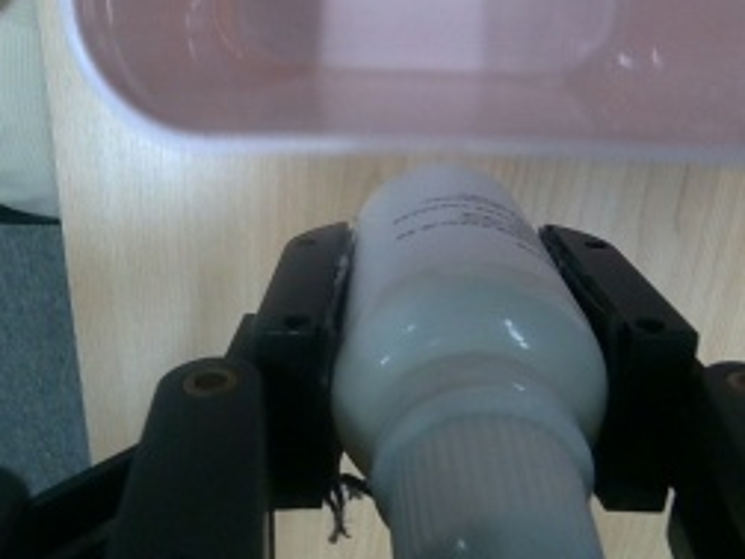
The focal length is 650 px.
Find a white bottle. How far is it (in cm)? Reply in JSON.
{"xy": [471, 383], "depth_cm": 6.6}
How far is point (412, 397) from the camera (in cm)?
6.7
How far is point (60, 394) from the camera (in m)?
0.982
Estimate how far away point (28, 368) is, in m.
0.962
